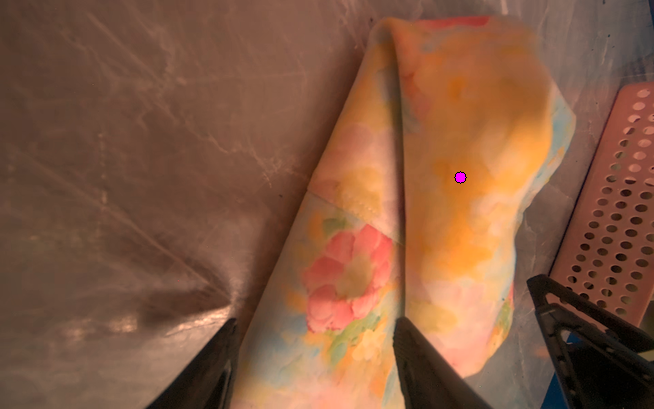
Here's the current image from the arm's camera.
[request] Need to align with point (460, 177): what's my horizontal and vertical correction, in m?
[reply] right: 0.052 m, up: 0.058 m
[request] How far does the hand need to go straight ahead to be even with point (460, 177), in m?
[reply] 0.014 m
